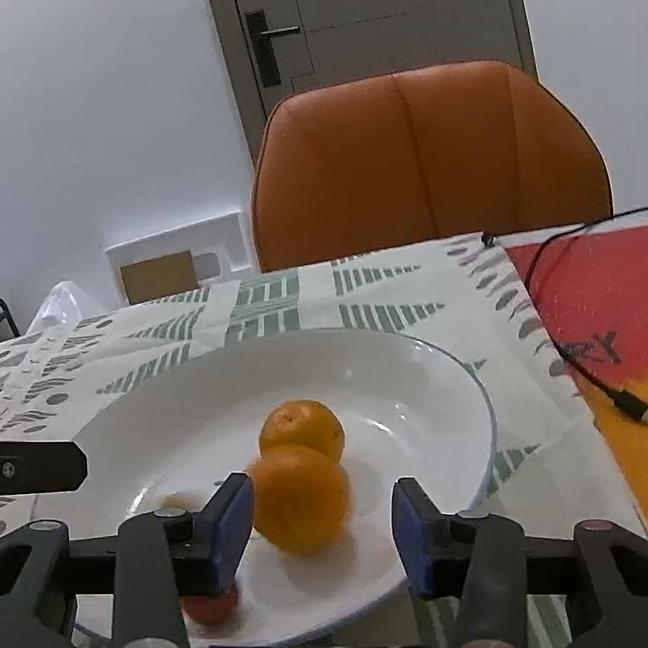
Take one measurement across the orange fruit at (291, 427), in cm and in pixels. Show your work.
Actual span ≈ 3.6 cm
Edges: (263, 424), (344, 433)
Span in the image = √((344 - 263)² + (433 - 424)²) = 81 px
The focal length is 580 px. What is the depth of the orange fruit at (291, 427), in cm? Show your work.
Distance from the camera = focal length · actual span / span in the image = 580 · 3.6 / 81 = 25.8 cm
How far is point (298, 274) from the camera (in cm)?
51.0
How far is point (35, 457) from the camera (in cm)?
15.7
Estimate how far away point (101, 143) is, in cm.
158.8
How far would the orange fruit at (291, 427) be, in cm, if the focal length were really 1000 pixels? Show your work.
Distance from the camera = focal length · actual span / span in the image = 1000 · 3.6 / 81 = 44.4 cm
